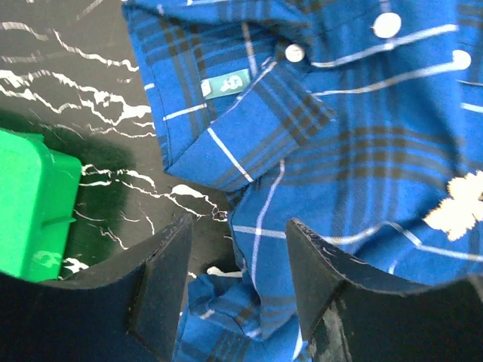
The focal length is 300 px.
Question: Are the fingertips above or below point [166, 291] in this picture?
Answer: The fingertips appear above point [166, 291] in the picture.

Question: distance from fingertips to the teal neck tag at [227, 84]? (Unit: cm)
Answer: I'd put it at 12.0 cm.

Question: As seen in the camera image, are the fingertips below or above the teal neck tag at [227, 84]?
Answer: The fingertips appear below the teal neck tag at [227, 84] in the camera image.

